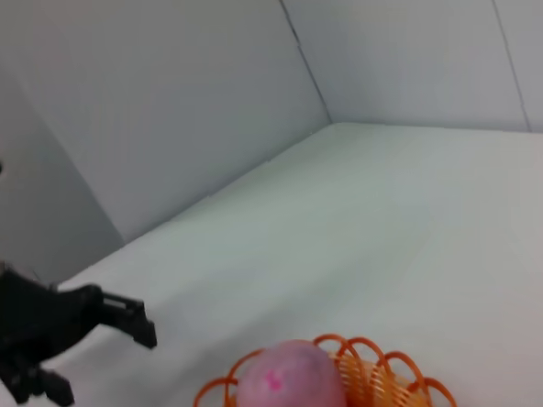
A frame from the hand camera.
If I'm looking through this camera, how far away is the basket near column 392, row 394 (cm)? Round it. about 31 cm
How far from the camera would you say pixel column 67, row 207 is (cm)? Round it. about 120 cm
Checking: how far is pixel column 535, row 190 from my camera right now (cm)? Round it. about 49 cm
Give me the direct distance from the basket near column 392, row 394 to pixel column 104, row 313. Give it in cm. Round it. about 22 cm
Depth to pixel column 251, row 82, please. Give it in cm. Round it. about 91 cm
